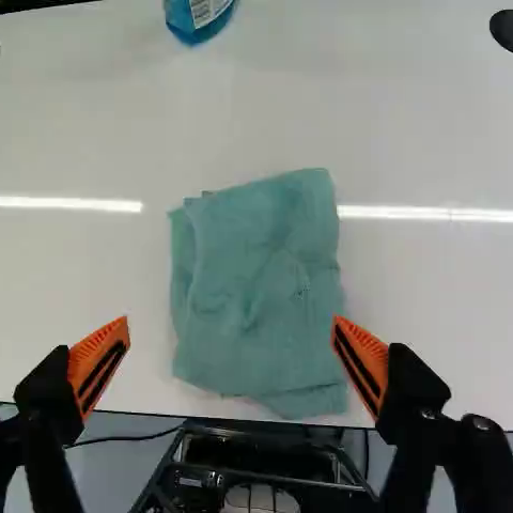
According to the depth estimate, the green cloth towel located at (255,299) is 26 cm from the camera.
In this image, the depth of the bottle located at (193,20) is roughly 33 cm.
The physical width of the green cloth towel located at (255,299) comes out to 18 cm.
